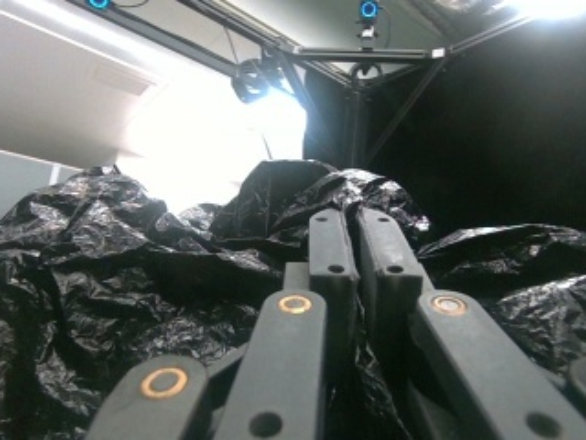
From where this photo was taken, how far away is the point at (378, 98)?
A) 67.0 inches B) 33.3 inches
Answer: A
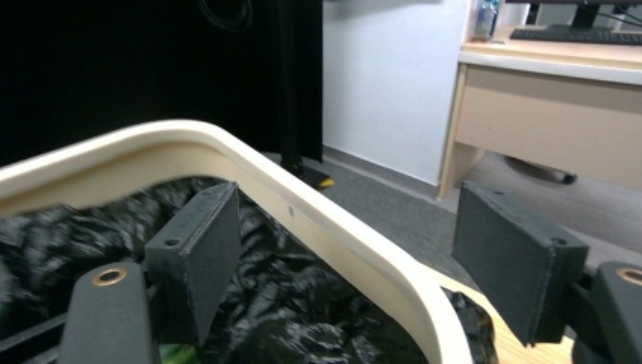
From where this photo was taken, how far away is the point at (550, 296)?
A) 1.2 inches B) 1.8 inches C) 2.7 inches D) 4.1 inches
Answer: C
